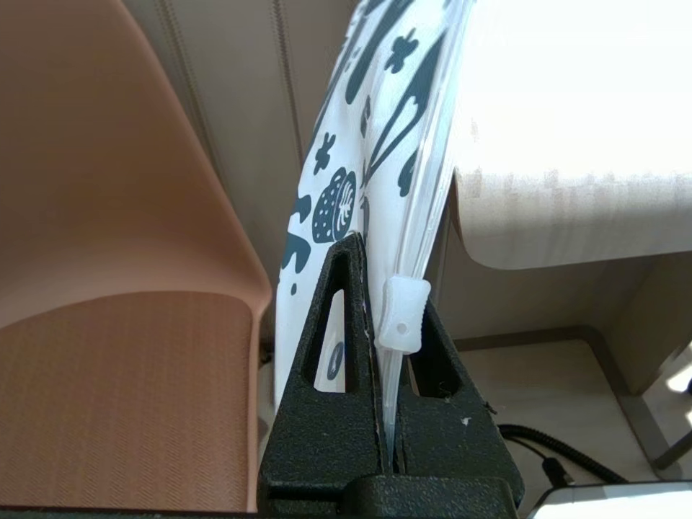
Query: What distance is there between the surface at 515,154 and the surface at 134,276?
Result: 60.8cm
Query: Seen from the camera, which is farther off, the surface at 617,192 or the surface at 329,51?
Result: the surface at 329,51
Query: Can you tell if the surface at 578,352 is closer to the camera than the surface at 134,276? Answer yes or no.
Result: no
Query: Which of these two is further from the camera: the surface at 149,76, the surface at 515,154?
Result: the surface at 149,76
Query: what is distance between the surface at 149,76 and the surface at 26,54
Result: 11.8cm
